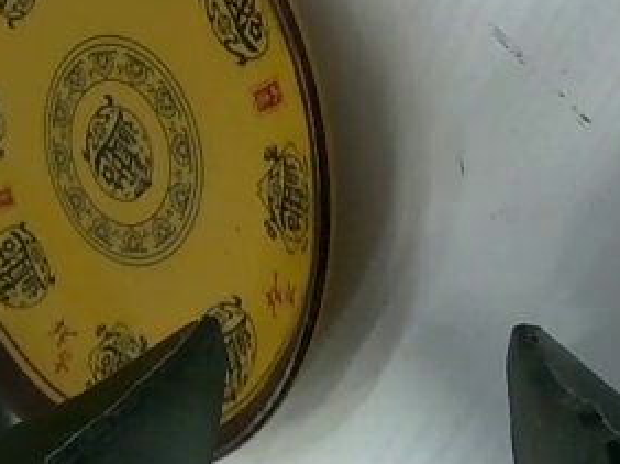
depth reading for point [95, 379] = 228 mm
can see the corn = no
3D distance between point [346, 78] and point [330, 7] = 14 mm
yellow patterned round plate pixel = [104, 115]
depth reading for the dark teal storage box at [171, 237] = not in frame
